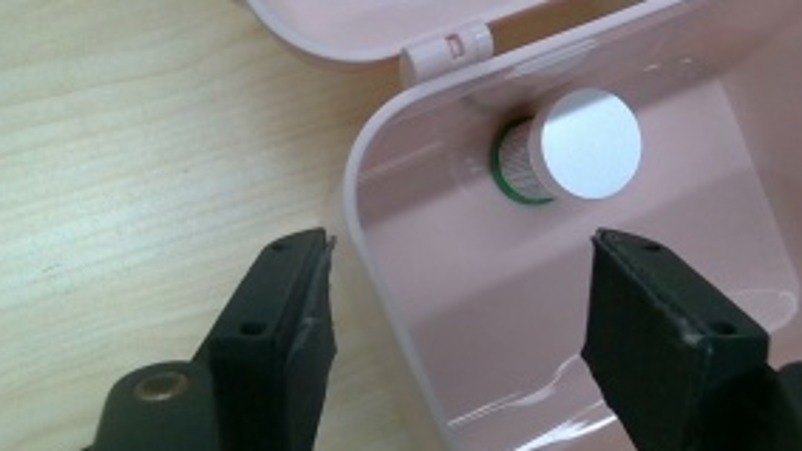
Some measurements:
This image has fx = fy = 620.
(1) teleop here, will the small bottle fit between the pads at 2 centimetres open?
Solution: Nope
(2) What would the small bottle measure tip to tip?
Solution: 6.1 centimetres
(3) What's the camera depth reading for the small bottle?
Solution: 21.9 centimetres
